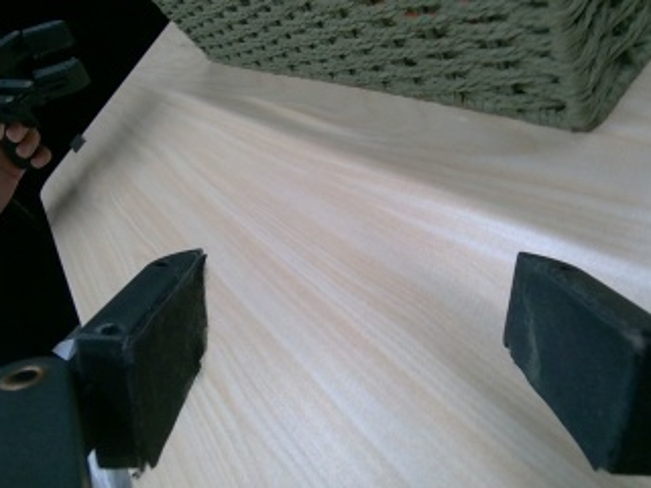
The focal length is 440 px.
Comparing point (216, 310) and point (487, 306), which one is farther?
point (216, 310)

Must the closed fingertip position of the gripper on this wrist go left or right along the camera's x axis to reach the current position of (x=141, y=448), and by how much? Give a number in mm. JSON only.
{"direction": "left", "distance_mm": 34}

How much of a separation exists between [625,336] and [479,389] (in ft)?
0.295

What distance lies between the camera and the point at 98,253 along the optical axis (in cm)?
38.4

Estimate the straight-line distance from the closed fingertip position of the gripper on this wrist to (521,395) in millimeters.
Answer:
75

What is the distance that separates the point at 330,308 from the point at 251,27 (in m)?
0.210

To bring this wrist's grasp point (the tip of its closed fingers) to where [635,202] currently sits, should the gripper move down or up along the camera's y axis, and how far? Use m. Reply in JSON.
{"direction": "up", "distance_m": 0.020}

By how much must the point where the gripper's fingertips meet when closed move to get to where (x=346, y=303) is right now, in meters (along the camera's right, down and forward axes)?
(0.004, 0.020, 0.085)

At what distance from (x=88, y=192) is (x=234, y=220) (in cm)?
28.7

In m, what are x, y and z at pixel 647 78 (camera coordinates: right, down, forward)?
(0.119, -0.061, 0.165)

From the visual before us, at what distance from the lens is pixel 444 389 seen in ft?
0.510

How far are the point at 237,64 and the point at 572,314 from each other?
0.377 meters

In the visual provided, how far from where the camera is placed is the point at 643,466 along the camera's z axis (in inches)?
2.75

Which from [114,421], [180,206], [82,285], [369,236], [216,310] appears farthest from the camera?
[82,285]

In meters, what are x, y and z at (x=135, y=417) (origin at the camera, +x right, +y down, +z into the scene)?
(-0.029, 0.027, 0.066)

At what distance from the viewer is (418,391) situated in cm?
16.1

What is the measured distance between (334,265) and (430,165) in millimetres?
65

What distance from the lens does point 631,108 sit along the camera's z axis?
0.164 metres

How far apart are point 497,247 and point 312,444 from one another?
0.346ft

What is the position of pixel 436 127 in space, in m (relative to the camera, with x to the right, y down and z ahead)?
(0.054, -0.057, 0.217)

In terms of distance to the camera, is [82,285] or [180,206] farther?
[82,285]

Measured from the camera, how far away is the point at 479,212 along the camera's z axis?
18.1 centimetres

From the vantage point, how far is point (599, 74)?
0.154 meters

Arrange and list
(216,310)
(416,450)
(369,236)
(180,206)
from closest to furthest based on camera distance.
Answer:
(416,450), (369,236), (216,310), (180,206)

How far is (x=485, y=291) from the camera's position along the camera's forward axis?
0.537 feet

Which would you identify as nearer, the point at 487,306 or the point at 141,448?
the point at 141,448

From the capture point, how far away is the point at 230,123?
35.1 centimetres
